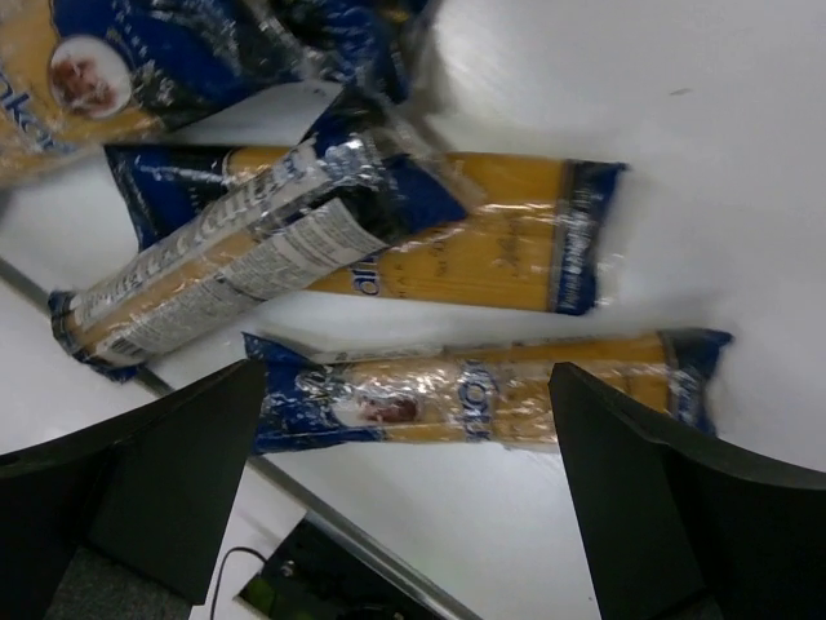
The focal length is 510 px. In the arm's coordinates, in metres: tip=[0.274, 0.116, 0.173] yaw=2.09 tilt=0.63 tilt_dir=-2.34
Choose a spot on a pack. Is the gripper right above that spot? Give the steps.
Pack: at (491, 394)
Going straight down, the gripper lands at: (463, 277)
Error right in the picture ~ 0.017 m
Error up in the picture ~ -0.063 m
Picture right, in the arm's axes = (cos(yaw), sin(yaw)) = (cos(2.09), sin(2.09)) = (-0.496, 0.868)
Picture up, in the arm's axes = (-sin(yaw), cos(yaw)) = (-0.868, -0.496)
Move = error right * picture right + error up * picture up = 0.017 * (-0.496, 0.868) + (-0.063) * (-0.868, -0.496) = (0.046, 0.046) m
Target = tip + move = (0.274, 0.116) + (0.046, 0.046) = (0.320, 0.162) m
Length of the move = sqrt(0.046**2 + 0.046**2) = 0.065 m
Lined up (within 0.02 m)? 0.065 >= 0.02, so no
